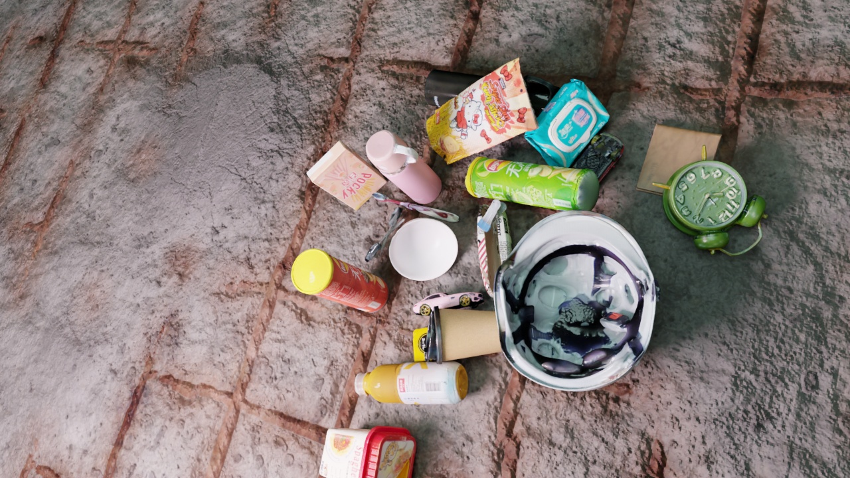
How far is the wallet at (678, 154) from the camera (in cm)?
96.3
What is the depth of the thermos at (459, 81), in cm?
109.1
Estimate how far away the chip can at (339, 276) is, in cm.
102.4
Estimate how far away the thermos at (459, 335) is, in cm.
97.1
